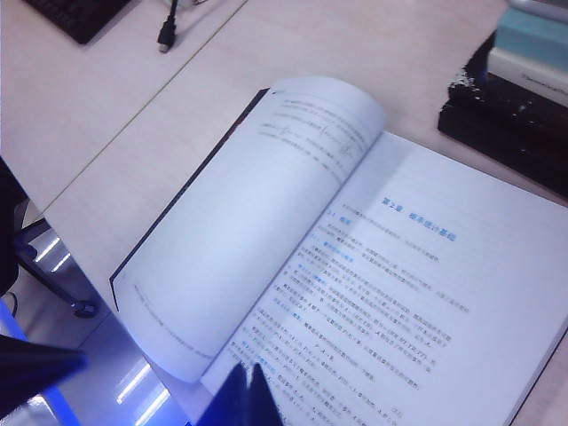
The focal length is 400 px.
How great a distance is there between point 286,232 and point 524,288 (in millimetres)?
169

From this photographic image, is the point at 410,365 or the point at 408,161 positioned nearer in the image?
the point at 410,365

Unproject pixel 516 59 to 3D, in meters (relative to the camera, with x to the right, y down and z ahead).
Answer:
(0.161, -0.108, 0.287)

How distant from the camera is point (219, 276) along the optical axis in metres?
0.303

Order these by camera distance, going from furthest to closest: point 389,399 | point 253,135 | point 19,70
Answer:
point 19,70 > point 253,135 > point 389,399

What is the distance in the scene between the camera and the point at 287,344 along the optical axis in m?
0.306

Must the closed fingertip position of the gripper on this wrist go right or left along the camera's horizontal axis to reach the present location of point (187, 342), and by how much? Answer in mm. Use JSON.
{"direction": "left", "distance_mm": 64}

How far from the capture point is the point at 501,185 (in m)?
0.304

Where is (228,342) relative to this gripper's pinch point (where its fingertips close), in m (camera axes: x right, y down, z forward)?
(-0.039, 0.066, 0.224)

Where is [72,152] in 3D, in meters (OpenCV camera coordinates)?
(-0.277, -0.076, 0.518)

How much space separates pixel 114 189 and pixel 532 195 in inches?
16.25

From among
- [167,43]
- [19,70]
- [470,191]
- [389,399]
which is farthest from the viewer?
[19,70]

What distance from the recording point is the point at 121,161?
1.576ft

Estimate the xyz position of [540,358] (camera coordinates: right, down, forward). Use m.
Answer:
(0.157, 0.092, 0.252)

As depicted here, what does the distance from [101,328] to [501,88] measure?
1.431 m

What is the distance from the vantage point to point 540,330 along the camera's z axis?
0.847 ft

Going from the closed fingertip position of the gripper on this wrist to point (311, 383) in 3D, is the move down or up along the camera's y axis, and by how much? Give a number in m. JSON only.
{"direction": "down", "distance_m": 0.086}

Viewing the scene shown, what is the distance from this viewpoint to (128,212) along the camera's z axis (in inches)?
17.40

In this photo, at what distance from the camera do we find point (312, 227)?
0.337 meters

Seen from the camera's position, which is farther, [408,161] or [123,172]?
[123,172]

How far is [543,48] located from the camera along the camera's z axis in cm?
26.6

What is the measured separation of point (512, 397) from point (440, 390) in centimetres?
4.2

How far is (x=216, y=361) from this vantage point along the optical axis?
1.041ft

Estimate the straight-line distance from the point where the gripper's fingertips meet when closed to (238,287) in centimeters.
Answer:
21.2

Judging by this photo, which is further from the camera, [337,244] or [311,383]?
[337,244]

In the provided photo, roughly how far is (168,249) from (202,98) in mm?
219

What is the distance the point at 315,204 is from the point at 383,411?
154 millimetres
